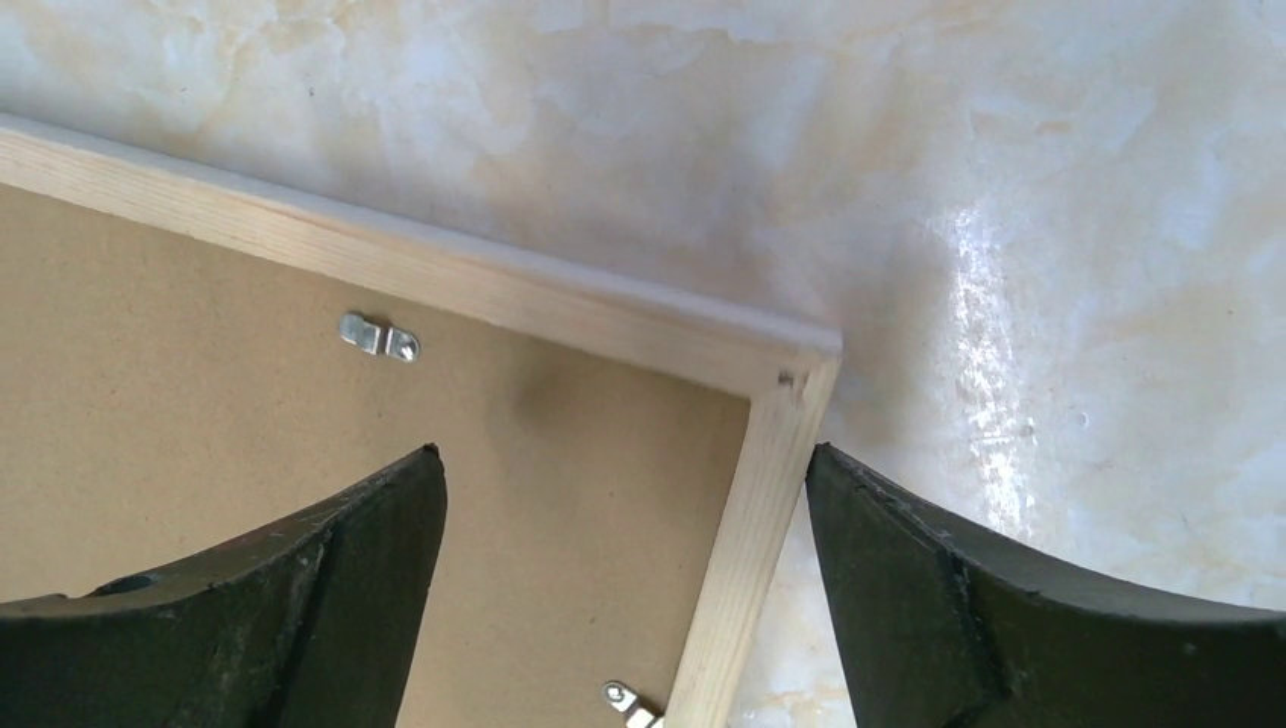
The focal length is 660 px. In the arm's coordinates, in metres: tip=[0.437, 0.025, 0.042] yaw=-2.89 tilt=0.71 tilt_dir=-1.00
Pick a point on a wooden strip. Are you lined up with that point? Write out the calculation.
Wooden strip: pixel (693, 337)
Going straight down, the gripper lands at: (643, 438)
Offset right in the picture ≈ 0.013 m
Offset up in the picture ≈ 0.027 m
Picture right, in the arm's axes = (cos(yaw), sin(yaw)) = (cos(-2.89), sin(-2.89)) = (-0.969, -0.249)
Picture up, in the arm's axes = (-sin(yaw), cos(yaw)) = (0.249, -0.969)
Move = offset right × picture right + offset up × picture up = 0.013 × (-0.969, -0.249) + 0.027 × (0.249, -0.969) = (-0.006, -0.029) m
Goal = tip + move = (0.437, 0.025) + (-0.006, -0.029) = (0.431, -0.004) m
Distance to move = √((-0.006)² + (-0.029)²) = 0.030 m
Lined up (within 0.02 m)? 0.030 ≥ 0.02, so no
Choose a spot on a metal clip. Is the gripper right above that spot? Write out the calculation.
Metal clip: pixel (381, 340)
Going straight down, the gripper lands at: (643, 438)
Offset right in the picture ≈ -0.072 m
Offset up in the picture ≈ 0.022 m
Picture right, in the arm's axes = (cos(yaw), sin(yaw)) = (cos(-2.89), sin(-2.89)) = (-0.969, -0.249)
Picture up, in the arm's axes = (-sin(yaw), cos(yaw)) = (0.249, -0.969)
Move = offset right × picture right + offset up × picture up = -0.072 × (-0.969, -0.249) + 0.022 × (0.249, -0.969) = (0.075, -0.003) m
Goal = tip + move = (0.437, 0.025) + (0.075, -0.003) = (0.512, 0.022) m
Distance to move = √(0.075² + (-0.003)²) = 0.075 m
Lined up (within 0.02 m)? 0.075 ≥ 0.02, so no
